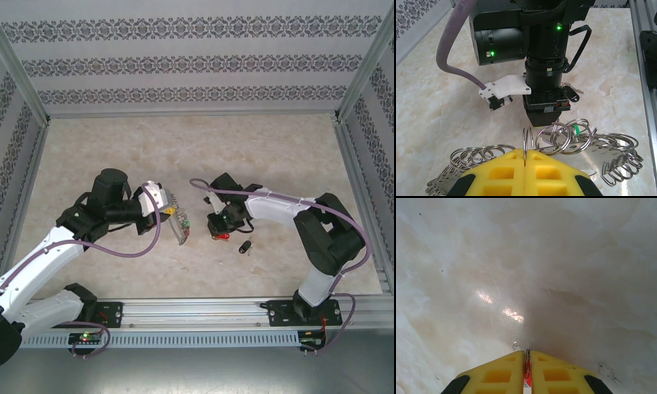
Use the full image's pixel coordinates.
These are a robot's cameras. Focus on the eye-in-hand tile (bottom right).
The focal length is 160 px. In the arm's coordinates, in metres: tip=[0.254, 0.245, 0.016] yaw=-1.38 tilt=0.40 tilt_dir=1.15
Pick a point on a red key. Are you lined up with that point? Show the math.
Red key: at (527, 374)
Where the gripper would land: (531, 351)
Offset right in the image ≈ -0.002 m
Offset up in the image ≈ -0.014 m
Image right, in the arm's axes = (cos(yaw), sin(yaw)) = (cos(-1.38), sin(-1.38)) = (0.190, -0.982)
Image up, in the arm's axes = (-sin(yaw), cos(yaw)) = (0.982, 0.190)
Move = offset right × image right + offset up × image up = -0.002 × (0.190, -0.982) + (-0.014) × (0.982, 0.190) = (-0.014, -0.001) m
Target = tip + move = (0.254, 0.245) + (-0.014, -0.001) = (0.240, 0.244) m
Distance to move = √((-0.014)² + (-0.001)²) = 0.014 m
Lined up (within 0.02 m)? 0.014 < 0.02, so yes
